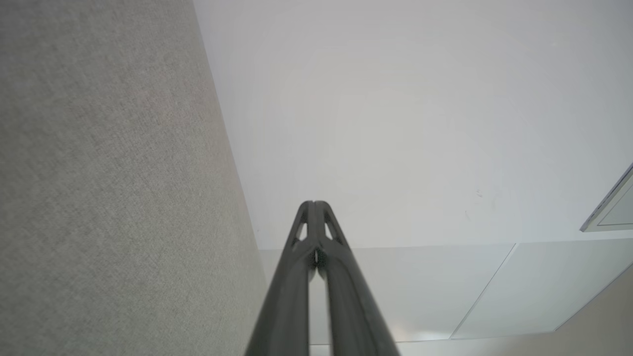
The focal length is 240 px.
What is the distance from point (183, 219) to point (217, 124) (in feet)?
0.47

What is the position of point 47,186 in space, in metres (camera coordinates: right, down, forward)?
(-0.139, 0.010, 0.119)

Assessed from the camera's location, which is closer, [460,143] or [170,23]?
[170,23]

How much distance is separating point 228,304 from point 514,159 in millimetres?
608

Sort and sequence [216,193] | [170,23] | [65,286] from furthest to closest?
[216,193], [170,23], [65,286]

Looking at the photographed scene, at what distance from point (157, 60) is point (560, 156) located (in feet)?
2.39

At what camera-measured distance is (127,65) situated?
174 mm

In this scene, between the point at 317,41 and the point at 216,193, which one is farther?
the point at 317,41

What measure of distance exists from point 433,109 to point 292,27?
30.3 centimetres

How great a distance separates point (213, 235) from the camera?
28.8cm

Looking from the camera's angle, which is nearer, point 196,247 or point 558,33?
point 196,247

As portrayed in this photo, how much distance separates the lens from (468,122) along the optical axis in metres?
0.47

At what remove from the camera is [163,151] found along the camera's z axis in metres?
0.21

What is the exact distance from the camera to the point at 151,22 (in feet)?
0.66

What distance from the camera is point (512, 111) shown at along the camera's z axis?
1.496ft

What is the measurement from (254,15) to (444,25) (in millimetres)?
328

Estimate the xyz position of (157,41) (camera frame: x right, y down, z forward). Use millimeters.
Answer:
(-138, -111, 209)

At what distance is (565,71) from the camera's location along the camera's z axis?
0.43 m

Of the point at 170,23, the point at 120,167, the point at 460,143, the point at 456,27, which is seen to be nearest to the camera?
the point at 120,167

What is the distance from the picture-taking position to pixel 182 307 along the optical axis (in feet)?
0.72

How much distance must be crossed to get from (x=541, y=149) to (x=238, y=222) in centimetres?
61.6

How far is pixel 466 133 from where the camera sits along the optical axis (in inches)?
19.06

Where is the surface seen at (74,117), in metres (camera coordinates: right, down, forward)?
(-0.138, -0.029, 0.134)
